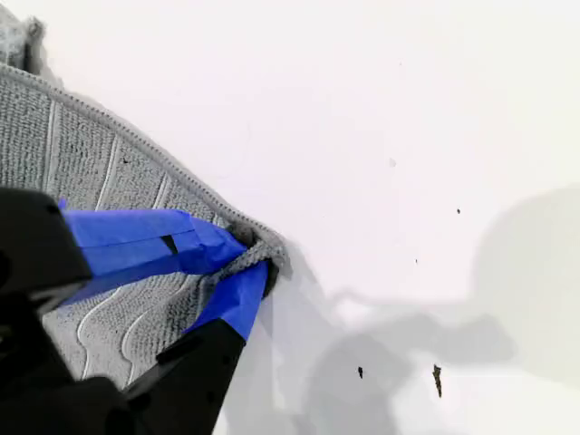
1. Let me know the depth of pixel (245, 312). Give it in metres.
0.118 metres
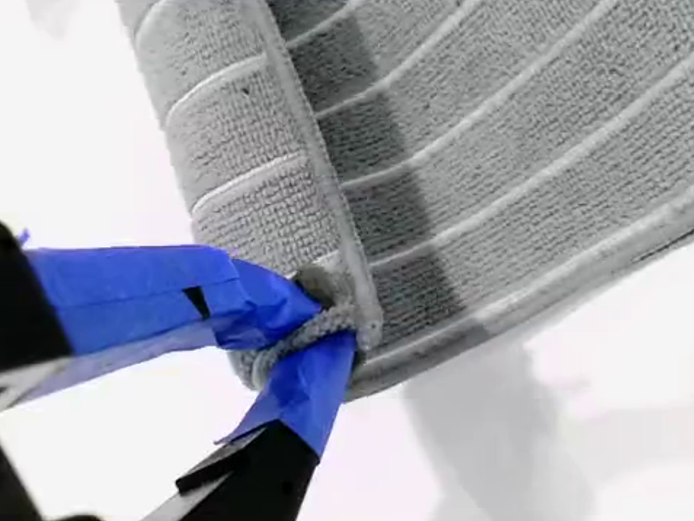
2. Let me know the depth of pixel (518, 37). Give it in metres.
0.170 metres
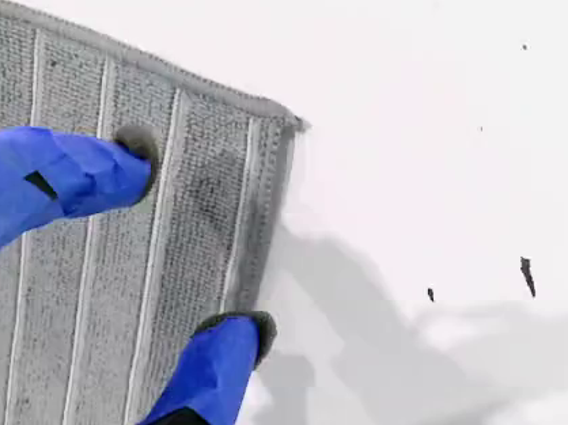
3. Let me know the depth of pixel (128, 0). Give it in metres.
0.186 metres
